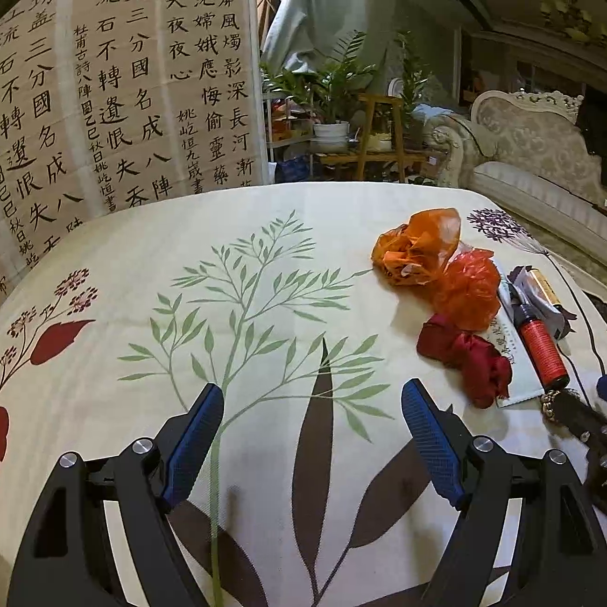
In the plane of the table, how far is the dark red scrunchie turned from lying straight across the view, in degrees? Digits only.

65

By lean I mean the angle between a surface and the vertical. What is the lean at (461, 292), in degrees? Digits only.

20

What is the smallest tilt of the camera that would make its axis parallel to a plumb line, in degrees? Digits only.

48

